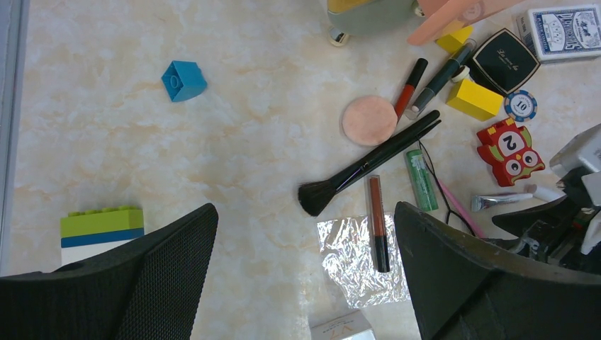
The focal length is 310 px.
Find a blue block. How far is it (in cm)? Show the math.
Location: (184, 81)
Edges: (175, 61), (191, 97)
Size in the image = sqrt((191 - 175)**2 + (97 - 61)**2) = 39 px
Actual size ~ 3.9 cm
Depth = focal length * actual size / size in the image = 310 * 3.9 / 39 = 31.0 cm
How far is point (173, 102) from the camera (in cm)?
34.3
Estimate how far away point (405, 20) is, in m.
0.360
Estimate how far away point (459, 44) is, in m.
0.351
